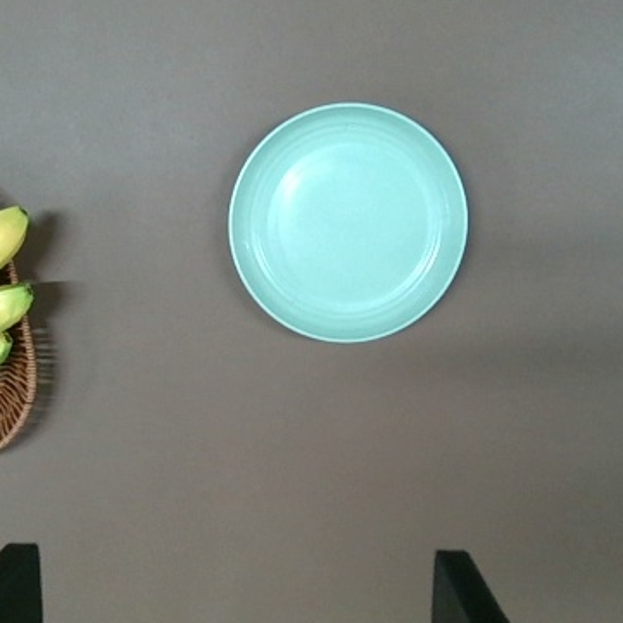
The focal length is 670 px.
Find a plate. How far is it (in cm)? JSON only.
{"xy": [349, 199], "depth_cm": 57.4}
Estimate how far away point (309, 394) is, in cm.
62.0
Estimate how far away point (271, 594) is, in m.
0.672
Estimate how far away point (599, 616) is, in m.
0.655
